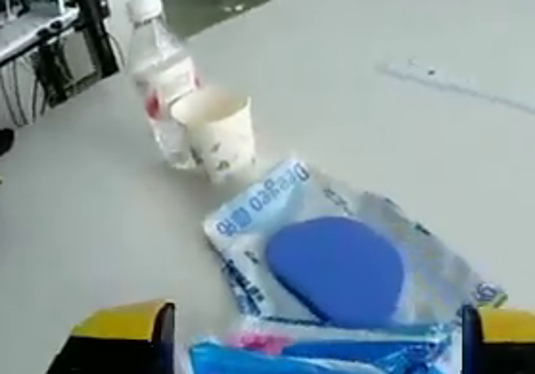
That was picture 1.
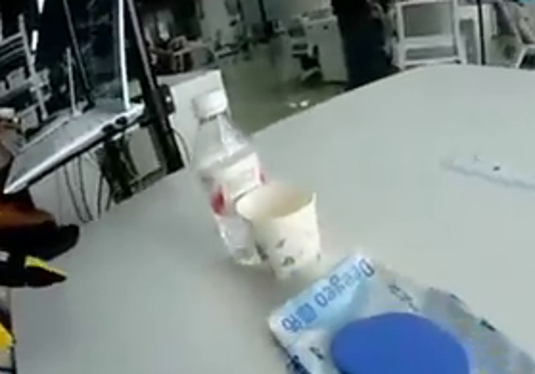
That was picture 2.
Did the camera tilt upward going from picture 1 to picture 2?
yes

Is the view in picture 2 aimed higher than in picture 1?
yes

